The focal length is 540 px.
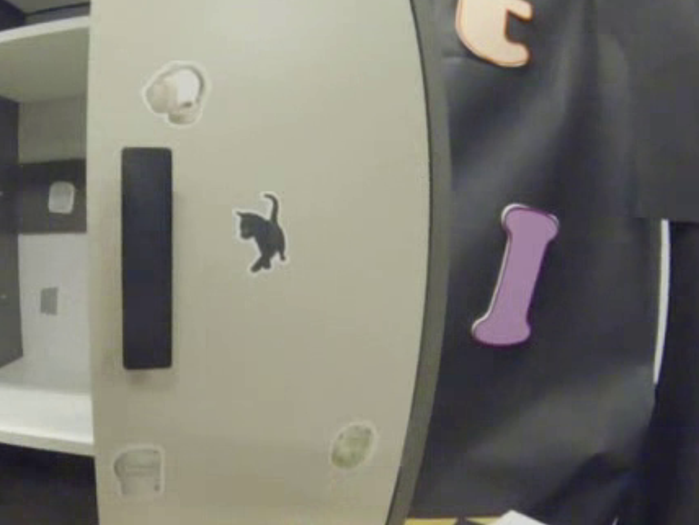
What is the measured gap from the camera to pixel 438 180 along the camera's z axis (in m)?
0.39

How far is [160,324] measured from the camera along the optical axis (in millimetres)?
308

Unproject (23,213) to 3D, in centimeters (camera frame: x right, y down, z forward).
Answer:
(-42.3, -9.0, 59.9)

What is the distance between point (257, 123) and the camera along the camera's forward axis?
0.35 meters

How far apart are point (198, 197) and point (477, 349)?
0.73m

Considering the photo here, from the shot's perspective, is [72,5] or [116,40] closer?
[116,40]

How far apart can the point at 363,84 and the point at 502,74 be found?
0.68 m

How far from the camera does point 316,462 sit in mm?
371

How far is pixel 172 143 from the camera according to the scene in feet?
1.08

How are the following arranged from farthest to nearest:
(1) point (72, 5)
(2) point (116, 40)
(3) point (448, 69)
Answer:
(3) point (448, 69) → (1) point (72, 5) → (2) point (116, 40)

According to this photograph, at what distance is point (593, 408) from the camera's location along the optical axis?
3.163ft

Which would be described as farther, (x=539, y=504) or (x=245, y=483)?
(x=539, y=504)

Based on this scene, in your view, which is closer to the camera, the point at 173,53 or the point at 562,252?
the point at 173,53

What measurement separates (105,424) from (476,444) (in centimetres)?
82.6

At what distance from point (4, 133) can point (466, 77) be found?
2.550 feet

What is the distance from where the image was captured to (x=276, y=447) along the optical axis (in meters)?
0.36

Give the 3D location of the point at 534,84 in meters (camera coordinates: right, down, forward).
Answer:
(0.390, -0.392, 0.926)

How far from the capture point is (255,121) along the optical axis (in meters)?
0.35

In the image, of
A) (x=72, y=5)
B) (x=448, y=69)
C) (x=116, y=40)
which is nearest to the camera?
(x=116, y=40)

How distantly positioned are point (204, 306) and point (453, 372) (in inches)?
27.45

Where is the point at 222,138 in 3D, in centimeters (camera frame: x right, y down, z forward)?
(-8.0, -9.7, 34.4)

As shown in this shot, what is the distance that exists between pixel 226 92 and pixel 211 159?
0.06m

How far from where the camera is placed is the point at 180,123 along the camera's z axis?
1.087ft
